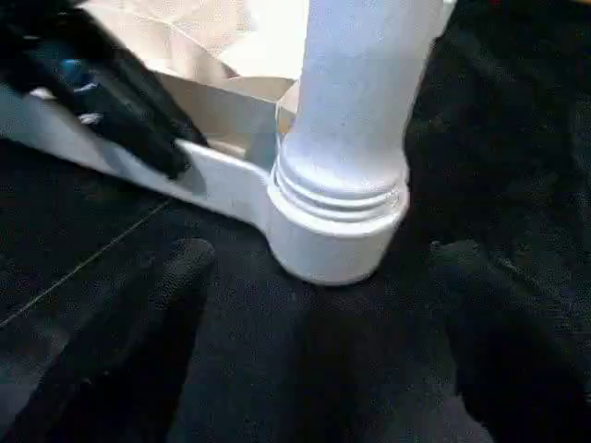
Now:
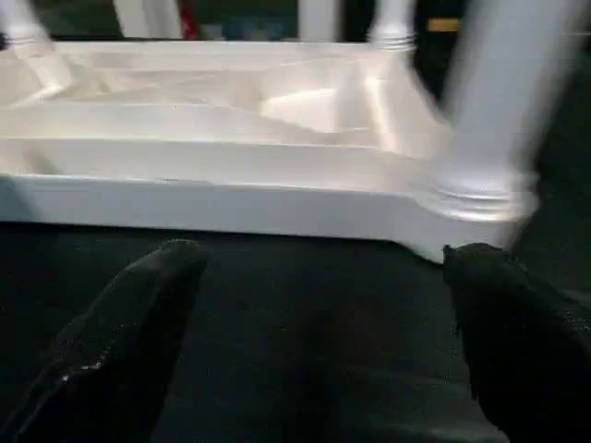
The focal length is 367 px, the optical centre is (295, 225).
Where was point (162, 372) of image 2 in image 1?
on the gripper
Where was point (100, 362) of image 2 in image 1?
on the gripper
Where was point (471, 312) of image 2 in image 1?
on the gripper
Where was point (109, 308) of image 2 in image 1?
on the gripper
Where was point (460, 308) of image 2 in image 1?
on the gripper
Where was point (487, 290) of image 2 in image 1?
on the gripper
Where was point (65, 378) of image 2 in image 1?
on the gripper
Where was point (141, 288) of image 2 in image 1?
on the gripper
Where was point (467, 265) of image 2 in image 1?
on the gripper
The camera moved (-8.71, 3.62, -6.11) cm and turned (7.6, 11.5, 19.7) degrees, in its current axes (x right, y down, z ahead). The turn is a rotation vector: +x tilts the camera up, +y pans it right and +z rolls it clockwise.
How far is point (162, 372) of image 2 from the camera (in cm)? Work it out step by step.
Match in image 1: it moves with the camera, so can't triangulate
Estimated depth ≈ 7.7 cm
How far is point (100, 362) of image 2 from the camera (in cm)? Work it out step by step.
Match in image 1: it moves with the camera, so can't triangulate
Estimated depth ≈ 5.6 cm
